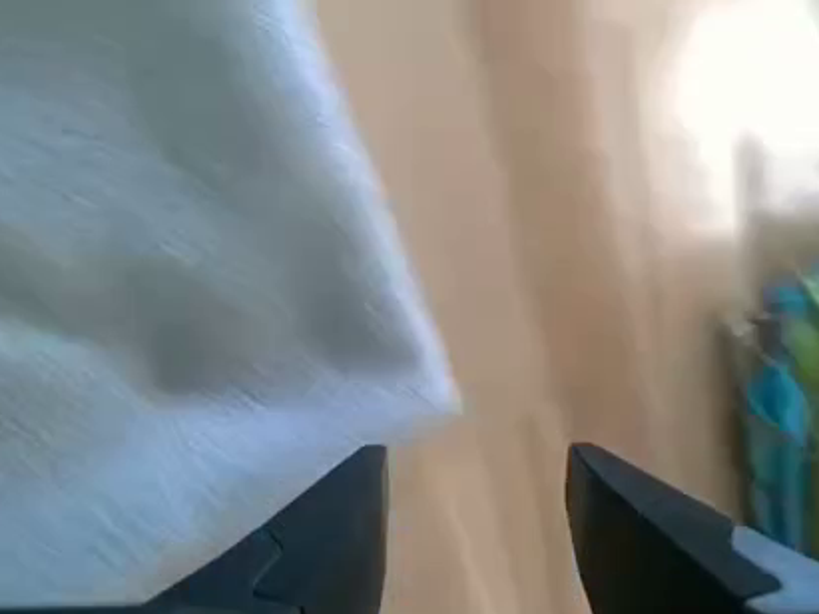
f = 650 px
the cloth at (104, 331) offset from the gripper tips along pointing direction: 3.0cm
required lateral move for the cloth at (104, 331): Left
